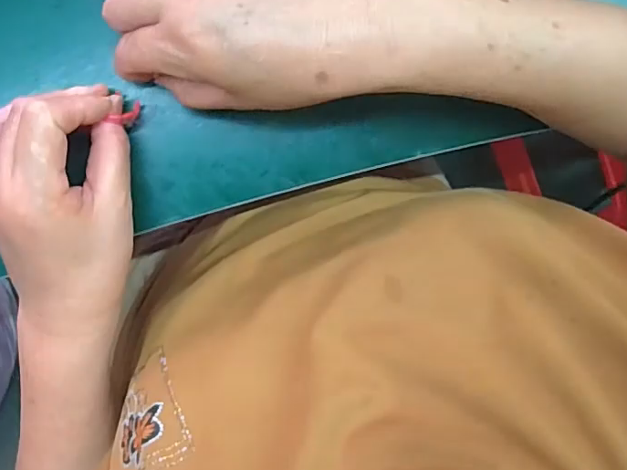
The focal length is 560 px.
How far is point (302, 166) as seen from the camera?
328 mm

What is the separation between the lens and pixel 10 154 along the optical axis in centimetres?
23.8

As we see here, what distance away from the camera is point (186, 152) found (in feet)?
1.050

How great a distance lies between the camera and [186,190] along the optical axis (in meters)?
0.325

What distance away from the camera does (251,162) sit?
32.5 cm

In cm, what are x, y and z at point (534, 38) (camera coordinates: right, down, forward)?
(11.0, -9.5, 24.3)

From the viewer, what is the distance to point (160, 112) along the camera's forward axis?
316 mm

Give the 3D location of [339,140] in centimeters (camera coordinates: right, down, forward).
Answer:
(1.7, -5.6, 33.3)

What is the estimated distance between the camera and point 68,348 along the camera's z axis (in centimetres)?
27.4

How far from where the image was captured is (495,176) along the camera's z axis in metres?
1.115

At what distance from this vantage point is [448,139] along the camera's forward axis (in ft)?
1.128

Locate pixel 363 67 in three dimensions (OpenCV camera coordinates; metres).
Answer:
(0.025, -0.074, 0.242)
